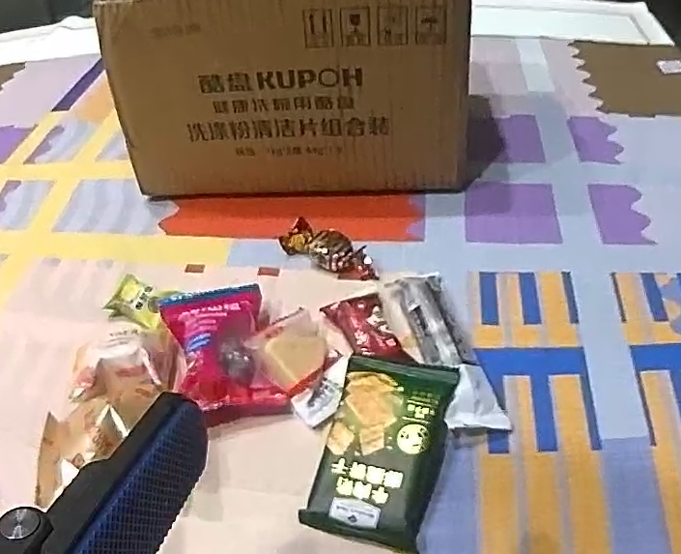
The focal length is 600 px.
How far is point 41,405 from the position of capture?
31.2 centimetres

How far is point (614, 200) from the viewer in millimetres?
378

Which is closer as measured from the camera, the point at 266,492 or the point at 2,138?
the point at 266,492

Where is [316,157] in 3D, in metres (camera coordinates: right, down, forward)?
(-0.017, -0.077, 0.384)

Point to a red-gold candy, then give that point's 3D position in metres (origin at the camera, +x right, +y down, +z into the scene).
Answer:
(329,247), at (-0.006, -0.018, 0.355)

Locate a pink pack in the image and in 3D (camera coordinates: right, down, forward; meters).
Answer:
(216,343), at (-0.063, 0.034, 0.297)

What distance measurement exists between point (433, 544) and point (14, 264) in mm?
345

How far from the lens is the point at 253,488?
0.27m

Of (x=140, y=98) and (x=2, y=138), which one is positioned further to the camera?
(x=2, y=138)

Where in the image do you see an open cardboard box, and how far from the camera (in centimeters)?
(294,72), 34.2 centimeters

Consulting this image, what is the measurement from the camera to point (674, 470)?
242 millimetres

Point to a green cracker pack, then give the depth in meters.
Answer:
(383, 440), 0.260 meters

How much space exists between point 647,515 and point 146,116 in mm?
371

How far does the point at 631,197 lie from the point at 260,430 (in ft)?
0.95

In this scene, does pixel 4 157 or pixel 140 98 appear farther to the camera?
pixel 4 157

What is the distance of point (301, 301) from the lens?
1.142 feet

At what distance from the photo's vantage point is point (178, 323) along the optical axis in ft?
1.03

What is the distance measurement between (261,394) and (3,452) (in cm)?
16.1

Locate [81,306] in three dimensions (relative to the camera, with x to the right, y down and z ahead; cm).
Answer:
(-16.9, 2.2, 36.2)

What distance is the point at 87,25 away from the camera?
746mm

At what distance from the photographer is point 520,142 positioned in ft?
1.43
